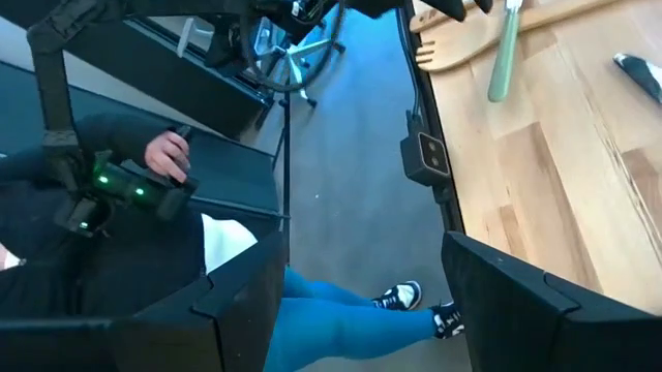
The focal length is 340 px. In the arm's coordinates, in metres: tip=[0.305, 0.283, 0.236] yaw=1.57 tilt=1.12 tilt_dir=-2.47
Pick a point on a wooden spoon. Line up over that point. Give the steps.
Wooden spoon: pixel (458, 40)
Going straight down, the gripper lands at: (608, 293)
Offset right in the image ≈ -0.064 m
Offset up in the image ≈ 0.298 m
Image right, in the arm's axes = (cos(yaw), sin(yaw)) = (cos(1.57), sin(1.57)) = (0.001, 1.000)
Image up, in the arm's axes = (-sin(yaw), cos(yaw)) = (-1.000, 0.001)
Move = offset right × image right + offset up × image up = -0.064 × (0.001, 1.000) + 0.298 × (-1.000, 0.001) = (-0.298, -0.064) m
Target = tip + move = (0.305, 0.283) + (-0.298, -0.064) = (0.007, 0.219) m
Length of the move = √((-0.298)² + (-0.064)²) = 0.305 m
Already lined up (within 0.02 m)? 0.305 ≥ 0.02, so no
